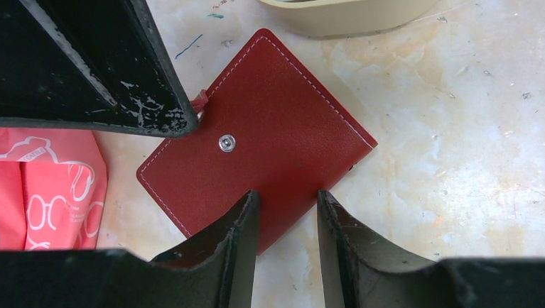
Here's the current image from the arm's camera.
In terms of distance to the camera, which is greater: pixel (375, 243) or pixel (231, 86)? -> Pixel (231, 86)
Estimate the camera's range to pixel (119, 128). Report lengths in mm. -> Roughly 115 mm
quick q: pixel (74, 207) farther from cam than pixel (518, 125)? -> Yes
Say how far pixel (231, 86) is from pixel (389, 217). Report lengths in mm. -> Roughly 101 mm
